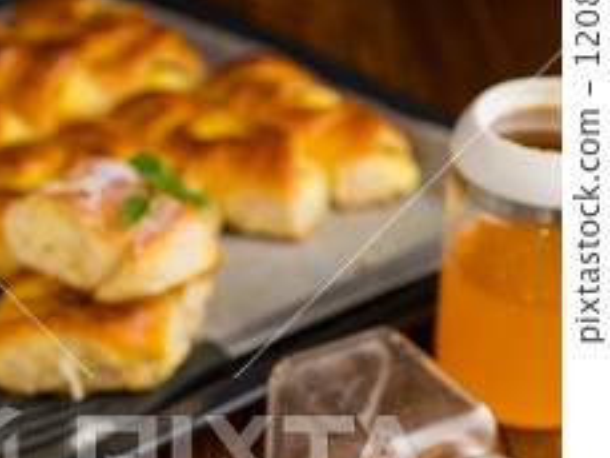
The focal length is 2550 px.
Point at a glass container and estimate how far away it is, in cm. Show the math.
Pixel: (507, 254)
Edges: (507, 83), (507, 424)
Apparent size = 424 − 83 = 341 px
Physical size ≈ 14.9 cm
Depth = focal length × physical size / apparent size = 2550 × 14.9 / 341 = 111.4 cm
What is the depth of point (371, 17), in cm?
155.1
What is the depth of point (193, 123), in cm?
131.0
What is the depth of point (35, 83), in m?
1.34
